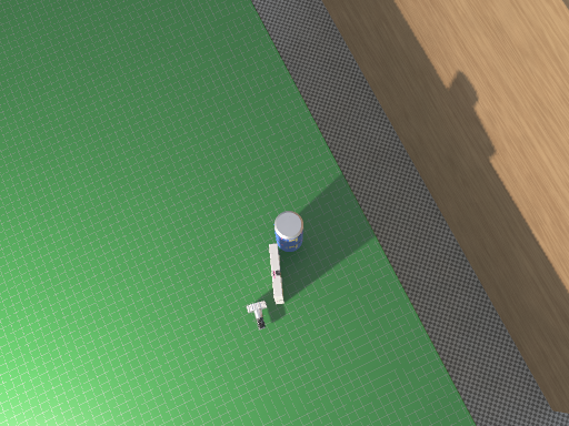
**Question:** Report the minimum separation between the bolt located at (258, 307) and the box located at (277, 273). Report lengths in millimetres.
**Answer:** 18

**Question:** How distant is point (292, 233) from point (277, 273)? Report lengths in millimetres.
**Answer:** 77

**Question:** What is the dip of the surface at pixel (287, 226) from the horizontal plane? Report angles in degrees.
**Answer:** 0

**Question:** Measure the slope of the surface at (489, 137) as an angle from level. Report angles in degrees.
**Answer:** 90

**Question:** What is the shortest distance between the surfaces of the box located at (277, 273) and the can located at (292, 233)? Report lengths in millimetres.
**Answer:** 12

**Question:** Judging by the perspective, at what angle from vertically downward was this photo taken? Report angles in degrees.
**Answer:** 14

